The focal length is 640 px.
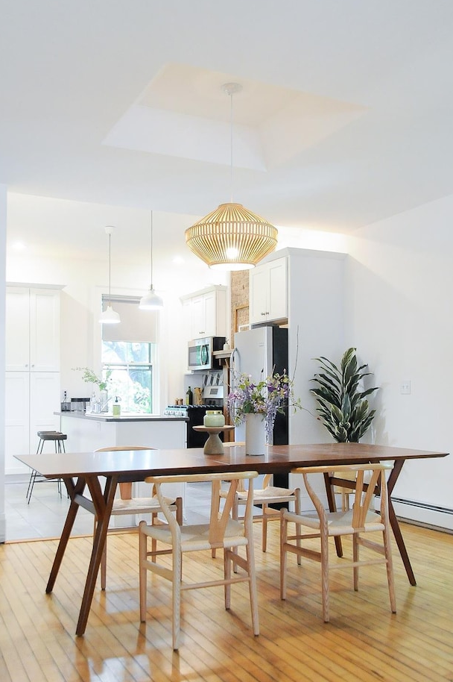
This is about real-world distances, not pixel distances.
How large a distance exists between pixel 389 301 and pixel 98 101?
3.41 metres

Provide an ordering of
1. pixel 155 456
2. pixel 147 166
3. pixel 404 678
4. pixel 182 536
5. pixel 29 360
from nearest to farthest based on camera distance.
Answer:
pixel 404 678
pixel 182 536
pixel 155 456
pixel 147 166
pixel 29 360

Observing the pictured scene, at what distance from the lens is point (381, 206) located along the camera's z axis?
5.57m

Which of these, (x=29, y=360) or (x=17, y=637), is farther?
(x=29, y=360)

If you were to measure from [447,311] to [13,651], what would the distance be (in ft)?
13.2

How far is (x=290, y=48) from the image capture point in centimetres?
300

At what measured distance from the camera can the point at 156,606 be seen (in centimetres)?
348

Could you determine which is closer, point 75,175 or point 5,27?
point 5,27

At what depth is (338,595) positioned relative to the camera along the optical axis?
363 centimetres

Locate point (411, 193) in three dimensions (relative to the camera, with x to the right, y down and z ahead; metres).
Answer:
(1.51, -1.20, 5.23)

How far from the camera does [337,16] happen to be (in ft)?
8.96

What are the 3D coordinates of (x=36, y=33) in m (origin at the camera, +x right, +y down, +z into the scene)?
(-0.85, -1.38, 2.87)

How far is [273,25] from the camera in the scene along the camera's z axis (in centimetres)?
280

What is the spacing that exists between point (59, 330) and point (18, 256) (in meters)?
1.16

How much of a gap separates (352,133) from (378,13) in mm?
1276

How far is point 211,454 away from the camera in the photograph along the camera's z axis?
383 cm

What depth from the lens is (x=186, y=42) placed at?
2926 mm

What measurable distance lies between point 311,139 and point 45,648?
10.7 feet

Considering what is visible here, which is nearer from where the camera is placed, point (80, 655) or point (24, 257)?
point (80, 655)

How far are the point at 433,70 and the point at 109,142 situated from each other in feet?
6.54

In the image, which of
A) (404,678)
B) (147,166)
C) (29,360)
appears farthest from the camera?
(29,360)

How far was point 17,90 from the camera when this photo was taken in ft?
11.2

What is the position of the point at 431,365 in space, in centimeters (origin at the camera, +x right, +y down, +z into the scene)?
(173, 20, 544)
